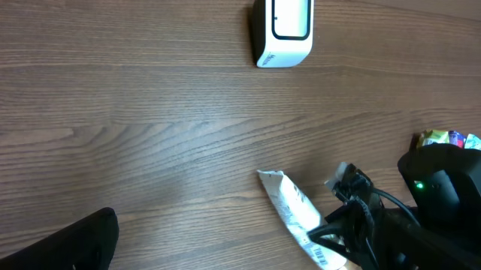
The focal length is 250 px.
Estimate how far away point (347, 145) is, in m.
0.487
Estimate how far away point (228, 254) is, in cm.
37.5
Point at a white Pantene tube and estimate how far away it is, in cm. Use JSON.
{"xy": [299, 214], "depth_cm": 36.7}
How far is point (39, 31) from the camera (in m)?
0.322
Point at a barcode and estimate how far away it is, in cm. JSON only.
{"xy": [316, 250], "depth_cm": 39.6}
